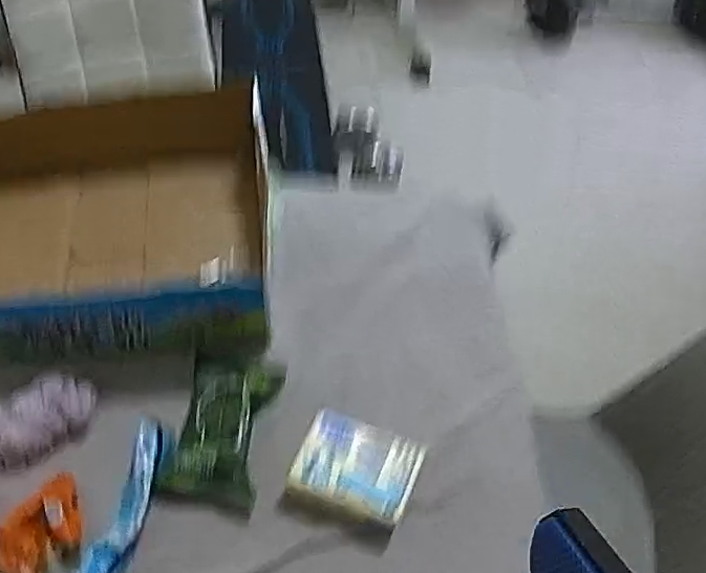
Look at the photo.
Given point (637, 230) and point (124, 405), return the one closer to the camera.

Point (124, 405) is closer.

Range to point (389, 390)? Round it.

The depth is 0.6 m.

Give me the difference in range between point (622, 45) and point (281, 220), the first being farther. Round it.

About 1.7 m.

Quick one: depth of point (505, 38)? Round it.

2.4 m, roughly.

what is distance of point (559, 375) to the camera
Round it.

That's 1.5 m.

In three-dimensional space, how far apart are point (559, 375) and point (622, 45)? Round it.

Roughly 1.7 m in a straight line.

